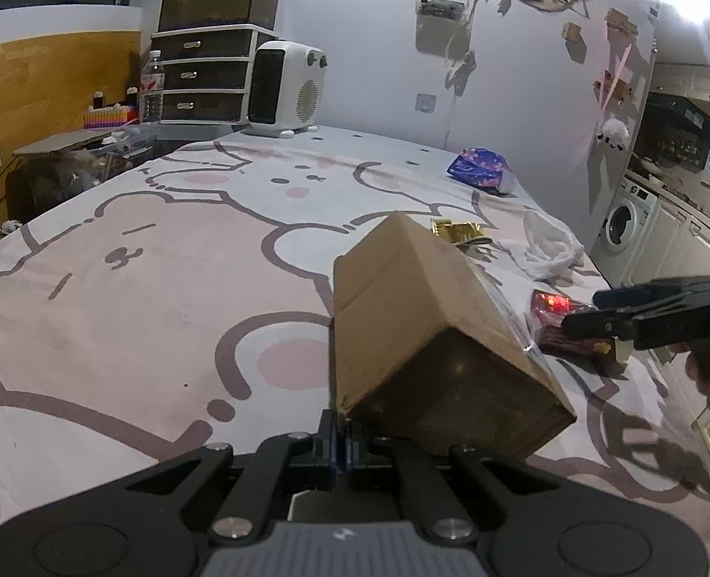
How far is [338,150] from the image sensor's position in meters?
0.756

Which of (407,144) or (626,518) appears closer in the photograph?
(626,518)

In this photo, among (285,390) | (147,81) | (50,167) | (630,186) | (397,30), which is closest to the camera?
(285,390)

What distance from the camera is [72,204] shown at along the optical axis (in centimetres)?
36.5

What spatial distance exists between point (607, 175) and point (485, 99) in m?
0.461

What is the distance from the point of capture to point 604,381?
238mm

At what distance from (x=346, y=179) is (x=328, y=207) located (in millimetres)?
139

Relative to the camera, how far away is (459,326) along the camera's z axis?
0.326ft

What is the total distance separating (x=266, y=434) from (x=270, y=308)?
0.335ft

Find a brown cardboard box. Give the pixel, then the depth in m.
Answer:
(422,317), 0.109 m

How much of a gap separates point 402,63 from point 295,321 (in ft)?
3.341

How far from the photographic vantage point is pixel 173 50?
0.807 meters

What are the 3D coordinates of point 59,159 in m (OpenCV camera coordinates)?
(-0.702, -0.340, 0.651)

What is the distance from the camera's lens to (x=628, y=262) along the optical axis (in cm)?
226.0

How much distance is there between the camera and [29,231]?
29.8 cm

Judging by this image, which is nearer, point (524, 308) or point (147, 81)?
point (524, 308)

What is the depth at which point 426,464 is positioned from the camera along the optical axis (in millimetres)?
81

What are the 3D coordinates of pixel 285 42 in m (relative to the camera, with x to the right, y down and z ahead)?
(-0.148, -0.560, 0.698)
